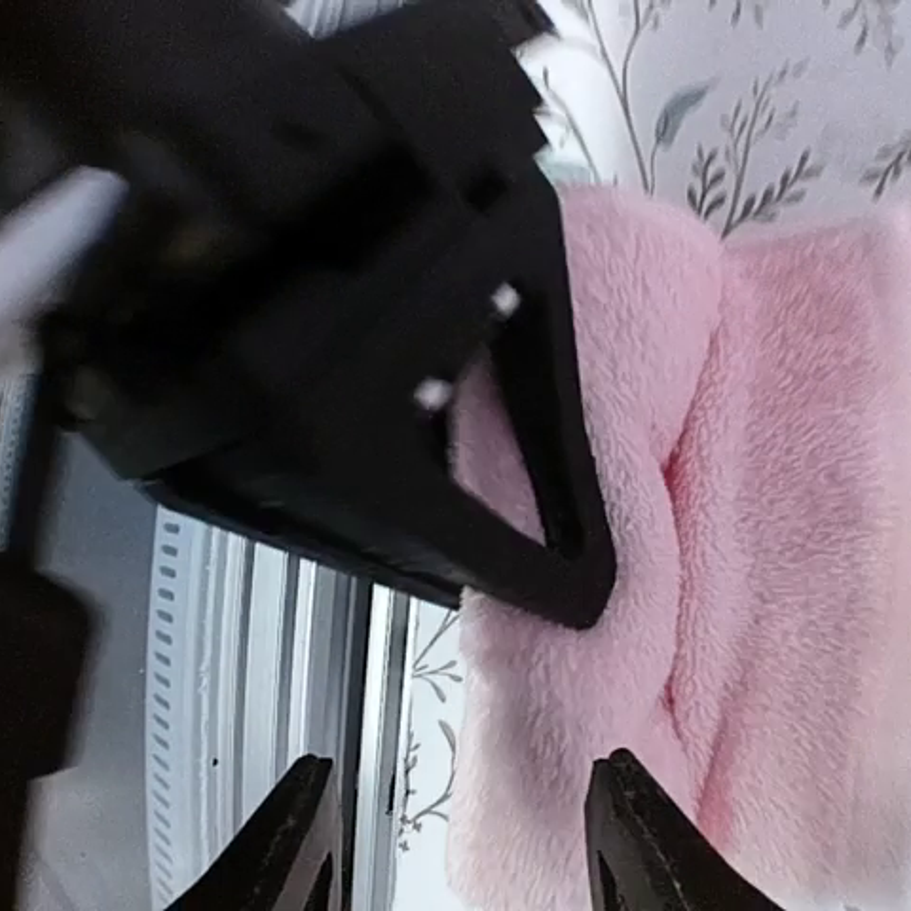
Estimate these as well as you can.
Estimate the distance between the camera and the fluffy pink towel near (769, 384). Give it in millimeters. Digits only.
136

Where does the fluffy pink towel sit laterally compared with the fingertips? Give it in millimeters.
71 right

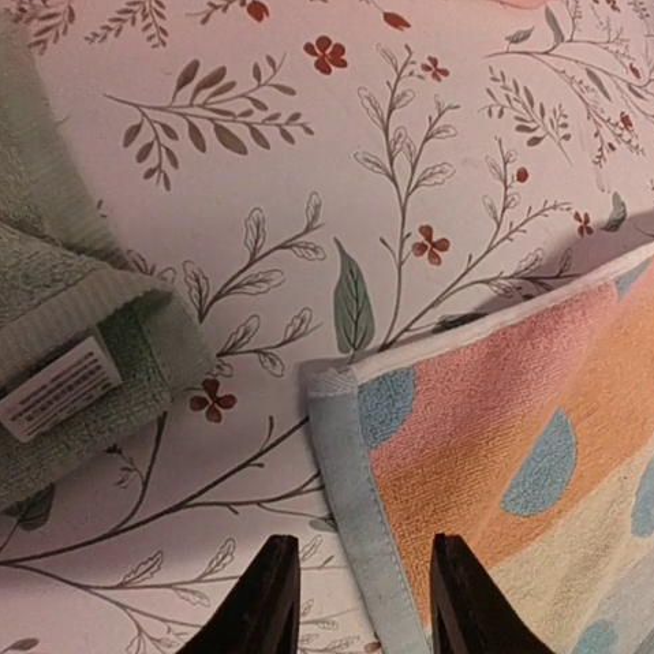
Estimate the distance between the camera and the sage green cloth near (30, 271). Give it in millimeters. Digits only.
94

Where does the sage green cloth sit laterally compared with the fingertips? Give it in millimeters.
83 left

